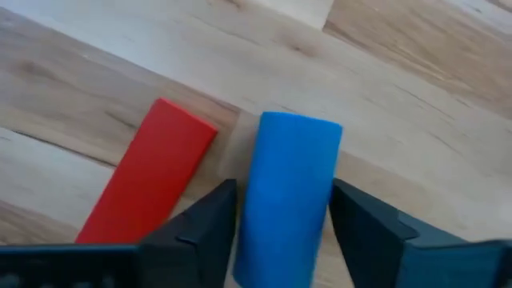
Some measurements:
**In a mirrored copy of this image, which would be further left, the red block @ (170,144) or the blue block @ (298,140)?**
the blue block

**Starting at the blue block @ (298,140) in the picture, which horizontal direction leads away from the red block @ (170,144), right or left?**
right

